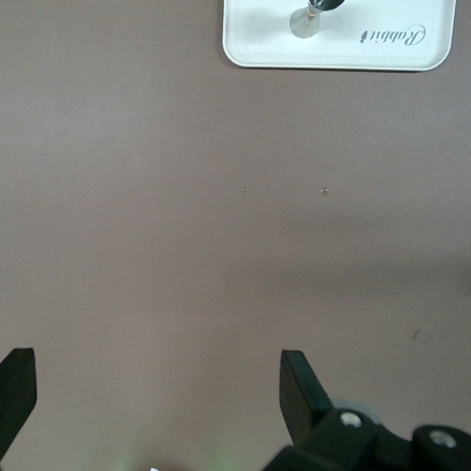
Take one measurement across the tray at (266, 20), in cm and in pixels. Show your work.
Real size ≈ 31.3 cm
Edge pixels: (223, 13), (454, 13)
Size in the image = 454 - 223 = 231 px
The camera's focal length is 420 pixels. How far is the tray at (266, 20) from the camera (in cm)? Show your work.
Distance from the camera = focal length · real size / size in the image = 420 · 31.3 / 231 = 56.9 cm
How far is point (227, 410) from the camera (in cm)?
65.9
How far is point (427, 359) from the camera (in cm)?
63.3
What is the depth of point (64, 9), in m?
0.58
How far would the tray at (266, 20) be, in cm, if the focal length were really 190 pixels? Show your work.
Distance from the camera = focal length · real size / size in the image = 190 · 31.3 / 231 = 25.7 cm
